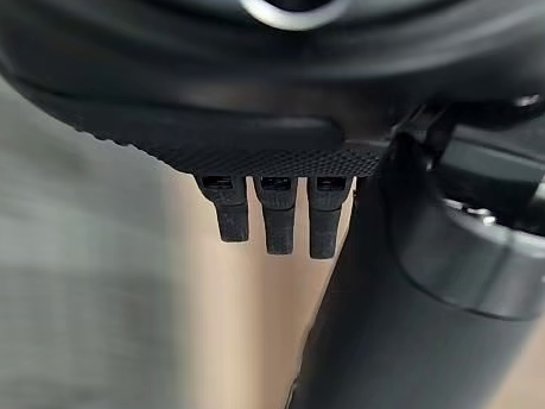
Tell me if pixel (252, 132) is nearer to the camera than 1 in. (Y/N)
N.
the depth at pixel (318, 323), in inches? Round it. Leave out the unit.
3
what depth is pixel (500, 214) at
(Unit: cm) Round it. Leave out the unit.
6
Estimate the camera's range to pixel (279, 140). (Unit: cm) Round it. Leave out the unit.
6
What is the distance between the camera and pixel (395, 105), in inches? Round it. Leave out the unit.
2
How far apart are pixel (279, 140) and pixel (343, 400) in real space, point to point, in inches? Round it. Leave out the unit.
2
